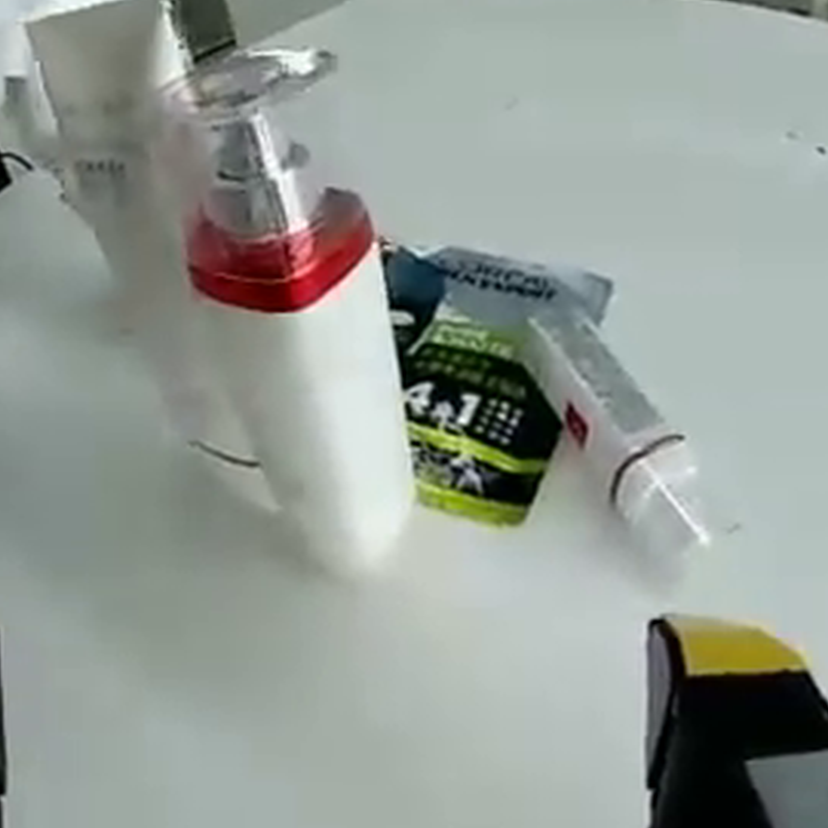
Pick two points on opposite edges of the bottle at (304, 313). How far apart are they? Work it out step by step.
Real span ~ 4.4 cm
Edges: (205, 332), (383, 299)
Span in the image = sqrt((383 - 205)**2 + (332 - 299)**2) = 181 px
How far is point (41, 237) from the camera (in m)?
0.483
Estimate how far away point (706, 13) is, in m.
0.695
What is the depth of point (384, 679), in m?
0.184
